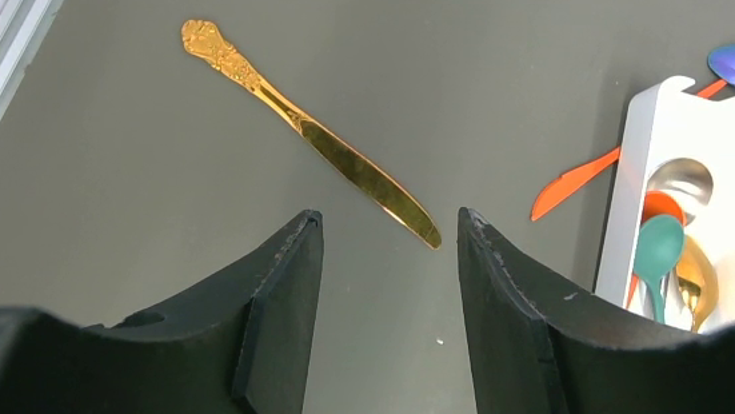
the orange utensil at [571, 180] separation from fingertips = 251 millimeters
the gold knife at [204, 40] separation from fingertips = 261 millimeters
the teal spoon separation from fingertips = 252 millimeters
